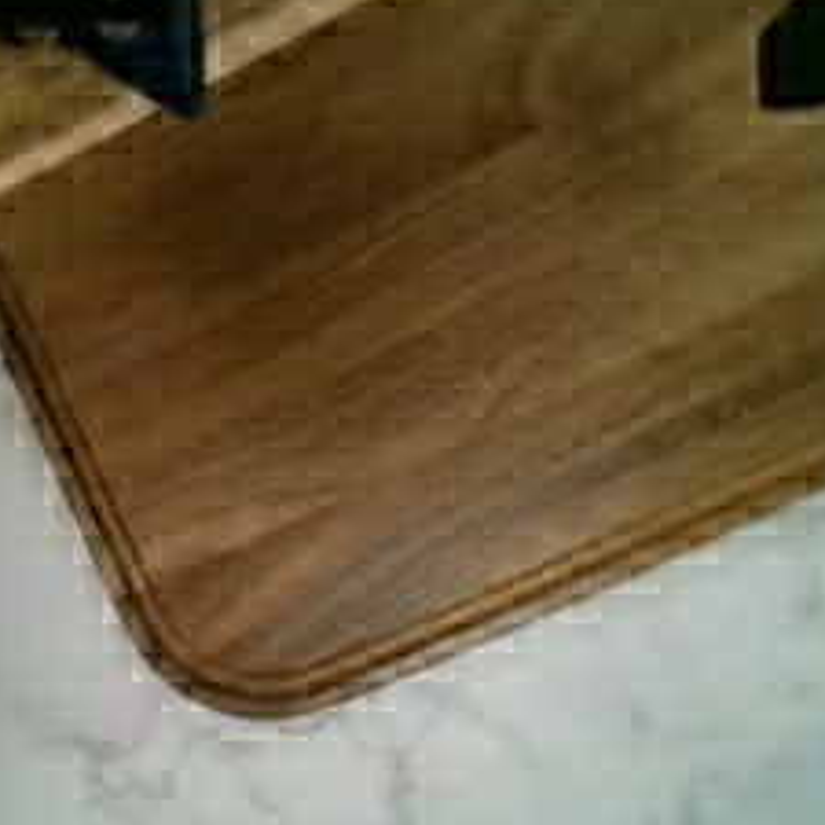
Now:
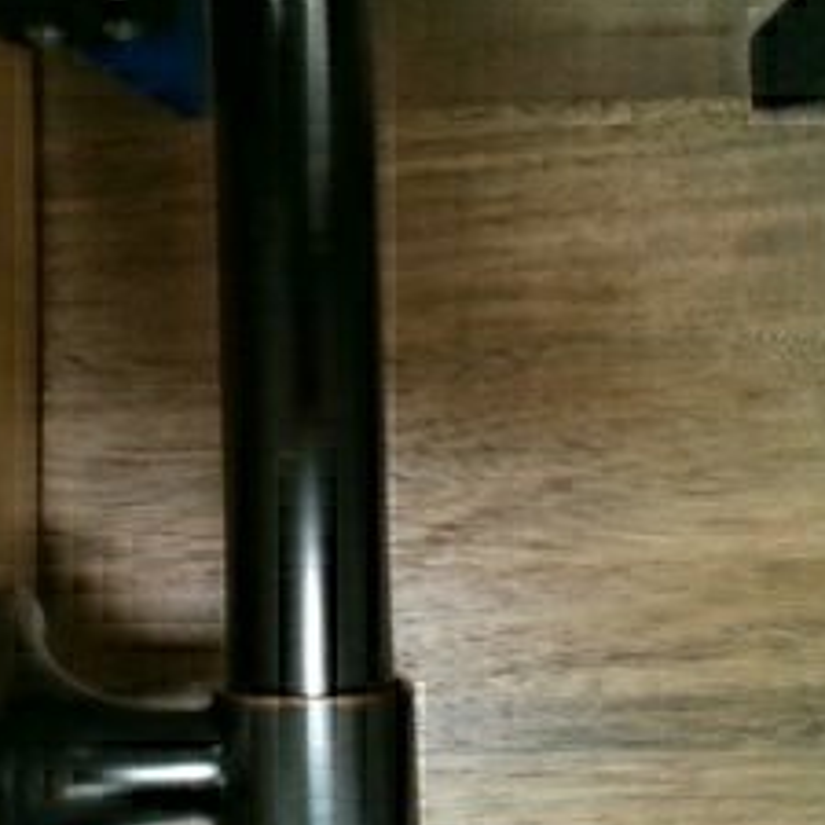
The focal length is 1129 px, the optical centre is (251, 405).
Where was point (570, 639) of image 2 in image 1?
[579, 432]
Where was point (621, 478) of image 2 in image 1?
[568, 343]
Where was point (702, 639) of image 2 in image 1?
[642, 403]
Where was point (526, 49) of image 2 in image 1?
[427, 156]
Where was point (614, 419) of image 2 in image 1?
[552, 316]
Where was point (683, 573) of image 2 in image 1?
[619, 375]
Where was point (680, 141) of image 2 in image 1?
[523, 167]
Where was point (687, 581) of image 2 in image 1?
[623, 378]
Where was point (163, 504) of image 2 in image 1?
[351, 456]
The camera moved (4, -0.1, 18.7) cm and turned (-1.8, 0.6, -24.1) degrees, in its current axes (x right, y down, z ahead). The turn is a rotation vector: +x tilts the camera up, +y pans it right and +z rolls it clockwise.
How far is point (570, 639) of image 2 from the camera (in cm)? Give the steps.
Match in image 1: (579, 432)
Lens distortion: small
Corrected for the turn = (579, 432) rotated by (1.8, -0.6, 24.1) degrees = (534, 526)
Disparity in y = 526 - 639 = -113 px
Pixels from centre = 526 - 405 = 121 px
Depth = (focal length * move down - pixels from centre * move ahead) / disparity = (1129 * (-0.1) - 121 * 18.7) / (-113) = (-112.9 - 2262.7) / (-113) = -2375.6 / (-113) = 21.0 cm
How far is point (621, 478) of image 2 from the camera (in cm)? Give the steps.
Match in image 1: (568, 343)
Lens distortion: small
Corrected for the turn = (568, 343) rotated by (1.8, -0.6, 24.1) degrees = (561, 441)
Disparity in x = 561 - 621 = -60 px
Pixels from centre = 561 - 251 = 310 px
Depth = (focal length * move right - pixels from centre * move ahead) / disparity = (1129 * 4 - 310 * 18.7) / (-60) = (4516 - 5797) / (-60) = -1281 / (-60) = 21.4 cm
